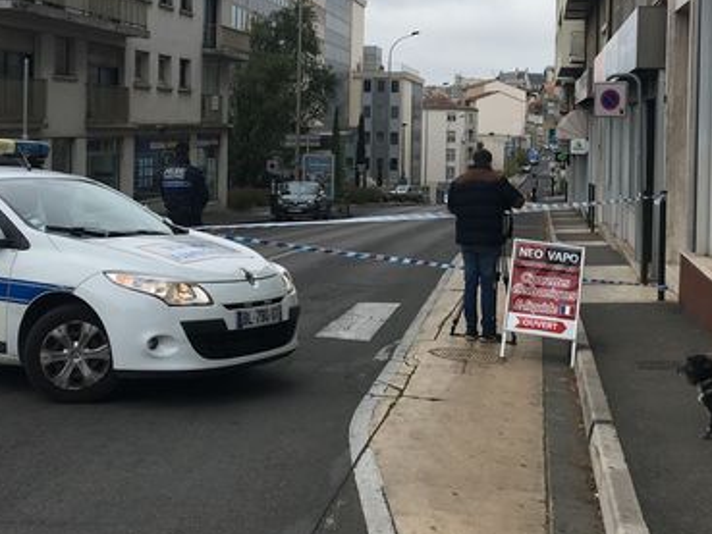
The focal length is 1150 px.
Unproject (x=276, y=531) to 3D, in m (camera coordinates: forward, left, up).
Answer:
(5.28, 0.36, -1.21)

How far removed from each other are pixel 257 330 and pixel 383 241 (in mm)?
19552

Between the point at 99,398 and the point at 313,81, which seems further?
the point at 313,81

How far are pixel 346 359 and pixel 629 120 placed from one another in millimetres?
13699

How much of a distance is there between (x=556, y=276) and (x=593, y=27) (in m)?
30.0

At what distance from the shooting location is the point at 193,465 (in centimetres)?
635

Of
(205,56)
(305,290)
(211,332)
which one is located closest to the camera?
(211,332)

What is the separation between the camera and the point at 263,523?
5381mm

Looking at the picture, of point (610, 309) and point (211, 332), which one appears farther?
point (610, 309)

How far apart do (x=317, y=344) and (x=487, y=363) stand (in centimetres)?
173

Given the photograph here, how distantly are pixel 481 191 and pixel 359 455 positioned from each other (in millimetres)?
4301

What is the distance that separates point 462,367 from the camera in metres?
9.54

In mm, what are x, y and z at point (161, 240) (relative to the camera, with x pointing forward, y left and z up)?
(8390, 1409, 195)

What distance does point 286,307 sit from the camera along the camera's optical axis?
8244mm

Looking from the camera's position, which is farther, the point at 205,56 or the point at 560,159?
the point at 560,159

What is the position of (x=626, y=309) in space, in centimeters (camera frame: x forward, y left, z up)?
(1252, -298, -47)

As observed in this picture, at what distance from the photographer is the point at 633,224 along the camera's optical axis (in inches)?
775

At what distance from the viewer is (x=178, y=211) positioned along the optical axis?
1602cm

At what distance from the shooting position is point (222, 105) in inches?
1977

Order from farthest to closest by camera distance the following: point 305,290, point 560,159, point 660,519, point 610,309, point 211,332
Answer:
point 560,159 → point 305,290 → point 610,309 → point 211,332 → point 660,519

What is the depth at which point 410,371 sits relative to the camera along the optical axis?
9348 mm

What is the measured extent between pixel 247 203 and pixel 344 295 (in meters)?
38.0

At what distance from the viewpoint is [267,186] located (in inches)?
2366
